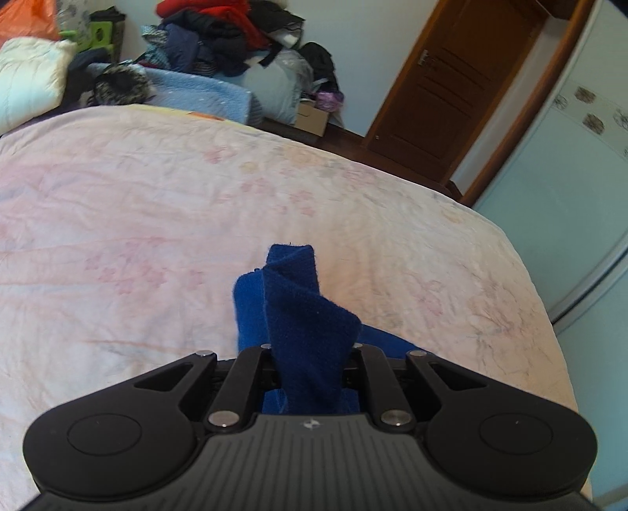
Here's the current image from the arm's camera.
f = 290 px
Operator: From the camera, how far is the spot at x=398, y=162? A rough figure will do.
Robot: It's 232 cm away.
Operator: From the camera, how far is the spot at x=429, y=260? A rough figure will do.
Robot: It's 49 cm away.
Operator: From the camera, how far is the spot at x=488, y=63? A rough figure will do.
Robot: It's 161 cm away.
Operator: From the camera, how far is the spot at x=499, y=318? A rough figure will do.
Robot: It's 45 cm away.
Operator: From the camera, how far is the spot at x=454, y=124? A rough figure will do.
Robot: It's 203 cm away.
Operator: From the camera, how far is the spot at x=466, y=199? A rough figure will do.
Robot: It's 136 cm away.
